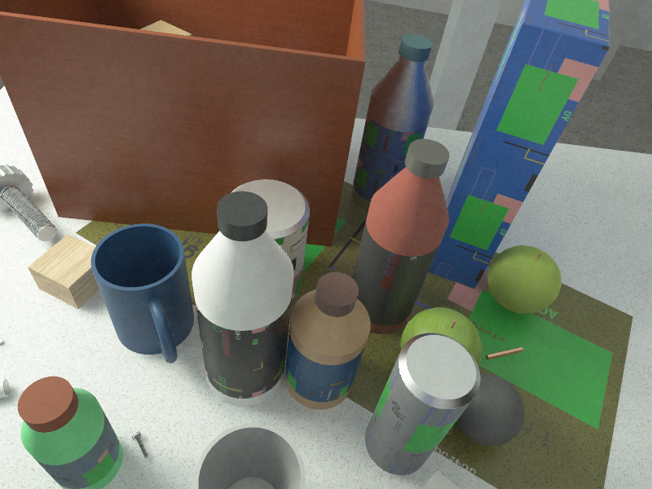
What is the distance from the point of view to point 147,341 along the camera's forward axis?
1.381 ft

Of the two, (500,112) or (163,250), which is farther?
(163,250)

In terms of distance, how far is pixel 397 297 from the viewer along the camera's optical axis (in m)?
0.43

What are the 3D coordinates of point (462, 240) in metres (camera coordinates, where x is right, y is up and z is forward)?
(0.136, 0.004, 0.490)

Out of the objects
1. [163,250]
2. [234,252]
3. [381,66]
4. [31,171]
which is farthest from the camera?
[381,66]

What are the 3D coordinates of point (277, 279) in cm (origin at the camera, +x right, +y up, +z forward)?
(-3.2, -2.3, 31.9)

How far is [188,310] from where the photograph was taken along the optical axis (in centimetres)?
43.7

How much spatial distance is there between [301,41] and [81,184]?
29.3 cm

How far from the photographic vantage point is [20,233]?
514mm

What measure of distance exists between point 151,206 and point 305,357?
10.09 inches

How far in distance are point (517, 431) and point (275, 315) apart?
21.7cm

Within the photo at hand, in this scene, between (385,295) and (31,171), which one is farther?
(31,171)

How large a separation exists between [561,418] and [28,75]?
54.9cm

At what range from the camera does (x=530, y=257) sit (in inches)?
18.98

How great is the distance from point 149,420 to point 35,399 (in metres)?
0.12

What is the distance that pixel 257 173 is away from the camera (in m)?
0.48

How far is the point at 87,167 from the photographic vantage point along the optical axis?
0.48m

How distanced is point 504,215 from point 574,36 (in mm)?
165

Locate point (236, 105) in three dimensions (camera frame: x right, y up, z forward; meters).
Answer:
(-0.077, 0.119, 0.422)

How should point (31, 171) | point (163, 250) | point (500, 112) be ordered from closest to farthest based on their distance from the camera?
point (500, 112)
point (163, 250)
point (31, 171)

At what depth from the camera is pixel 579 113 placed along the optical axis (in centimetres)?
253.5

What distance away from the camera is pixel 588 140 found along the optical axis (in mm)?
2372
